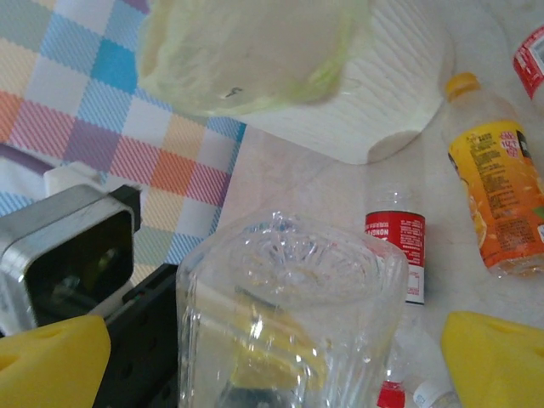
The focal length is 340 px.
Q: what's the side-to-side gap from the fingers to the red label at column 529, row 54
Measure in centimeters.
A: right 21.9 cm
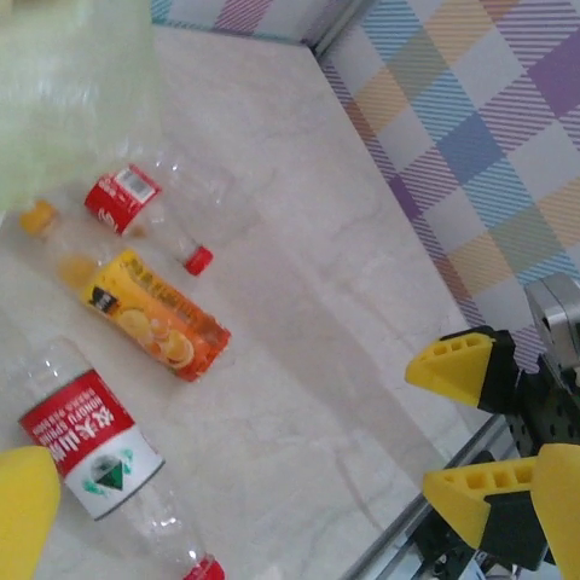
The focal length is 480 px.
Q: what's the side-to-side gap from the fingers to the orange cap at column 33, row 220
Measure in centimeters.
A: left 21.4 cm
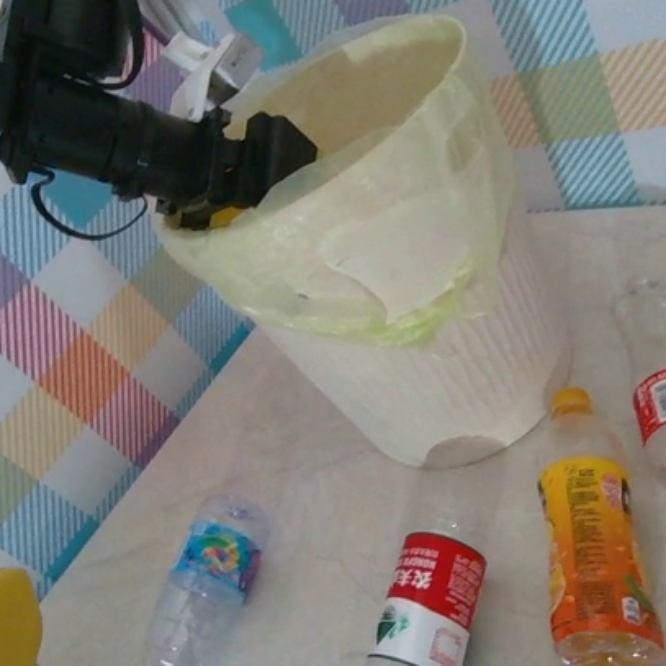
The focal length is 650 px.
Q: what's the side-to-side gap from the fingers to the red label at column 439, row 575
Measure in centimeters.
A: right 6.1 cm
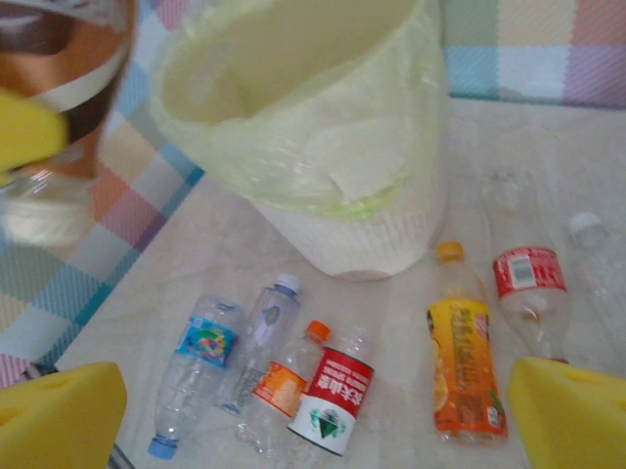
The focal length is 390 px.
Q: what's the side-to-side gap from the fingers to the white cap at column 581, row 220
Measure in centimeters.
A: right 29.1 cm
